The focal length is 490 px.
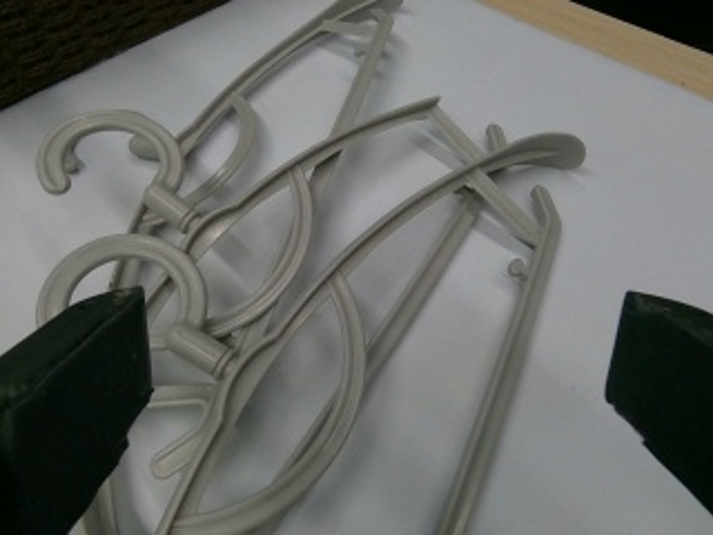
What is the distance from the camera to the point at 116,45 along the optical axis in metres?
0.361

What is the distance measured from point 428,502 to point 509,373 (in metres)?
0.069

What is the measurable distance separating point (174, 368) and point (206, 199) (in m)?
0.106

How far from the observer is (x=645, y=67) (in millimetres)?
396

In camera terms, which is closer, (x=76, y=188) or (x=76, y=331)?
(x=76, y=331)

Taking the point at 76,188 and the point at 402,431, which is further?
the point at 76,188

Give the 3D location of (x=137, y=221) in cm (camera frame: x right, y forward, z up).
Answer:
(-12.3, 26.3, 2.6)

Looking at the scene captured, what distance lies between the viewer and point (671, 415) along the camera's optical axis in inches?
3.06

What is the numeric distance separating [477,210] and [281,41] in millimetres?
204

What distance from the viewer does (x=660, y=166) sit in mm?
305

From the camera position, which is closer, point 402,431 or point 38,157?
point 402,431

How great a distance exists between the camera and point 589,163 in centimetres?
30.6

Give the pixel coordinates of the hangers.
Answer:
(304, 255)

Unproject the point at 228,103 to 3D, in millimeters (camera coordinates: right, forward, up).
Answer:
(-86, 319, 110)

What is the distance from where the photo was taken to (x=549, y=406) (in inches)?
8.59

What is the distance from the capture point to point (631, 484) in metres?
0.200

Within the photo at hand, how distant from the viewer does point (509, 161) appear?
290mm

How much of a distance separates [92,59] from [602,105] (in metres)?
0.369
